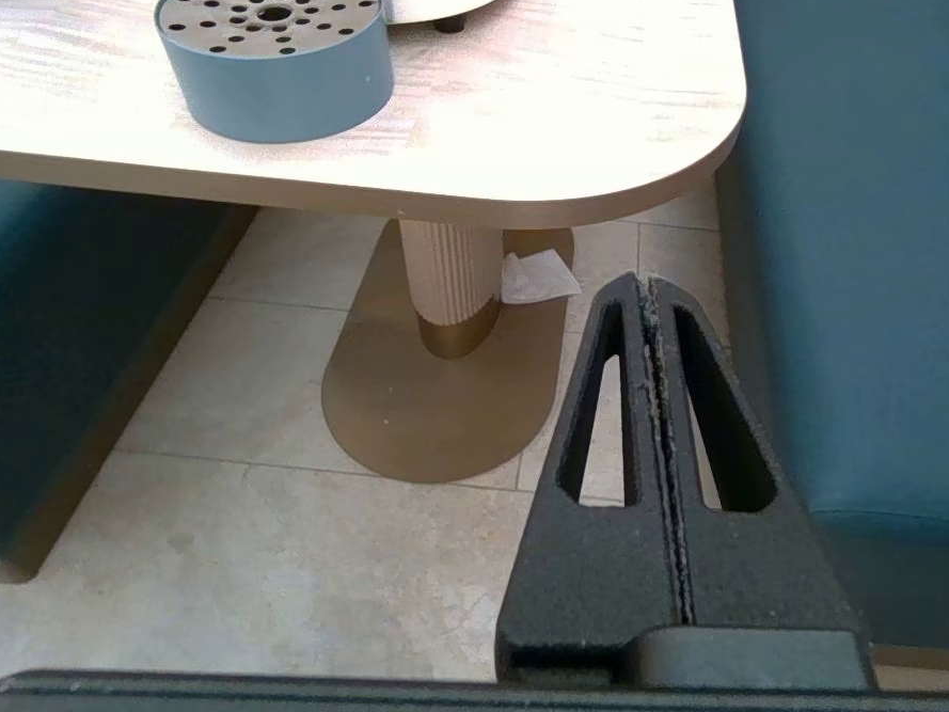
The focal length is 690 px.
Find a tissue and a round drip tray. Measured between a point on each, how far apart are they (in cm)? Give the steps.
Tissue: pixel (538, 278), depth ≈ 126.8 cm
Round drip tray: pixel (274, 44), depth ≈ 35.7 cm
Gap across the image ≈ 10.3 cm
Depth gap = 126.8 - 35.7 = 91.1 cm
Straight-line distance = √(gap across the image² + depth gap²) = √(10.3² + 91.1²) = 91.7 cm
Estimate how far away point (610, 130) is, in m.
0.405
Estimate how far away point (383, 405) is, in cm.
110.2
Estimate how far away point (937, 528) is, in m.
0.604
